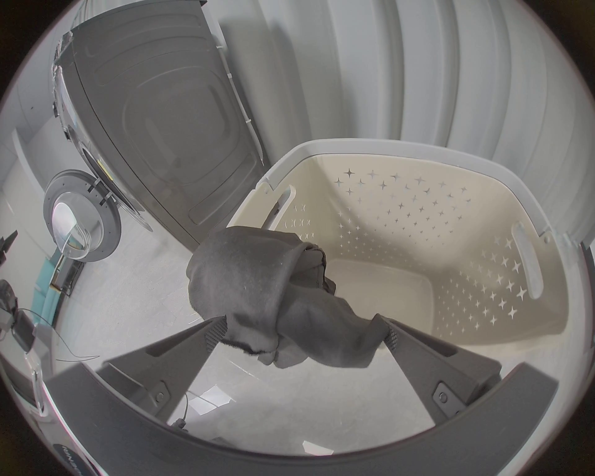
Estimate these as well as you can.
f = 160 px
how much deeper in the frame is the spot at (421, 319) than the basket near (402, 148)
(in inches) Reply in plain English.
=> Just about 5.0 in.
